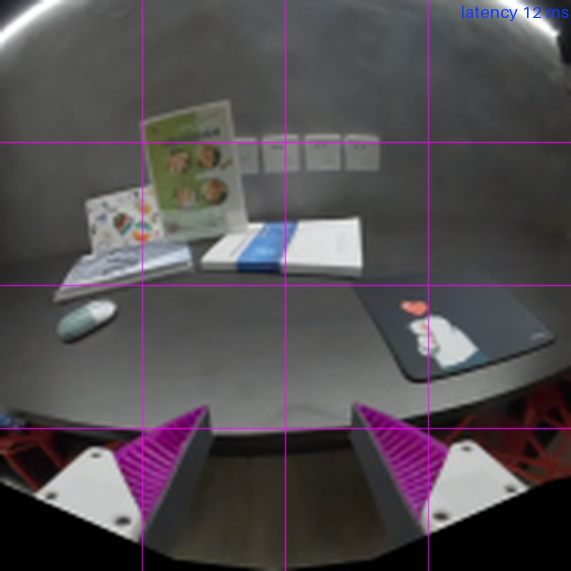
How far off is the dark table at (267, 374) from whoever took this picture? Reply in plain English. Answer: The depth is 33.5 centimetres.
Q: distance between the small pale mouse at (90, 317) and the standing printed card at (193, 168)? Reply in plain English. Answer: I'd say 40.3 centimetres.
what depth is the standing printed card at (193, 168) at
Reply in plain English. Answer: Looks like 64.5 centimetres.
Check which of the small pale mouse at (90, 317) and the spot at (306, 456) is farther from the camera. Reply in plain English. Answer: It's the spot at (306, 456).
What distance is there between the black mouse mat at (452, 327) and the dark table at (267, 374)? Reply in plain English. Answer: It's about 26.2 centimetres.
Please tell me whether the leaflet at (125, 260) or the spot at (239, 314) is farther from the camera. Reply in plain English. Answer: the leaflet at (125, 260)
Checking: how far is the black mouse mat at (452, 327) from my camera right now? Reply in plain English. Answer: The black mouse mat at (452, 327) sits about 38.8 centimetres away.
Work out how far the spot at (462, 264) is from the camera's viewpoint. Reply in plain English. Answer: About 57.8 centimetres.
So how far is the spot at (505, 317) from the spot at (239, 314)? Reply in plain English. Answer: Looks like 41.9 centimetres.
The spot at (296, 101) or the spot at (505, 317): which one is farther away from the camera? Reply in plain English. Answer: The spot at (296, 101) is the farther one.
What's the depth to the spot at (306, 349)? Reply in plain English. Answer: 37.3 centimetres.
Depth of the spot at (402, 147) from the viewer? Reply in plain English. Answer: I'd estimate 71.8 centimetres.
